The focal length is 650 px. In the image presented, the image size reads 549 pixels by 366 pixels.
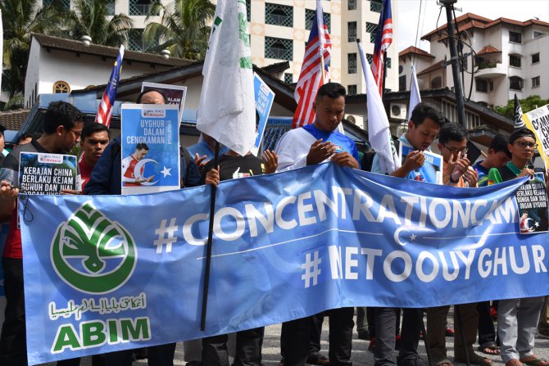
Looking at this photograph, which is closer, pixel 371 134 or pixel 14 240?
pixel 14 240

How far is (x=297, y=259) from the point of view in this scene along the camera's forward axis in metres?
4.63

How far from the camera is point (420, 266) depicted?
5113 millimetres

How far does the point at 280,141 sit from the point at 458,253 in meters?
1.72

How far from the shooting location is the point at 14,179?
14.3ft

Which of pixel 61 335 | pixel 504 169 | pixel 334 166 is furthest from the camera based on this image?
pixel 504 169

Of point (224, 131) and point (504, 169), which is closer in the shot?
point (224, 131)

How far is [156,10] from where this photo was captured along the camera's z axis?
155 ft

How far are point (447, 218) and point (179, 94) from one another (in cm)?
246

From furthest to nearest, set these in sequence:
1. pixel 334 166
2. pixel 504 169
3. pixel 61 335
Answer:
pixel 504 169 > pixel 334 166 > pixel 61 335

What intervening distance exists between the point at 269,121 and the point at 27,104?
22.0 meters

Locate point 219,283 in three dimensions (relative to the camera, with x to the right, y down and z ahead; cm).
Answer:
(-38, 68, 442)

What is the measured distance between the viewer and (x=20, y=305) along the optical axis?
4438mm

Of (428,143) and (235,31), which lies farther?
(428,143)

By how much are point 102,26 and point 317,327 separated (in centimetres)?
4154

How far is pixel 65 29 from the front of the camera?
143ft

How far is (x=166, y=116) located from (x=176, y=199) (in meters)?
0.58

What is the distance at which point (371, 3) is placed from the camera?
62.8 metres

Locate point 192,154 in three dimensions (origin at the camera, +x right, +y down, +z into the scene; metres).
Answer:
(-0.78, -0.27, 6.21)

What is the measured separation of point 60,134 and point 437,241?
303 cm

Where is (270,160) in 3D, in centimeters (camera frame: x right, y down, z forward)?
(-3, -16, 480)

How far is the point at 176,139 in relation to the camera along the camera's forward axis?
4.48 meters

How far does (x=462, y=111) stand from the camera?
47.1ft
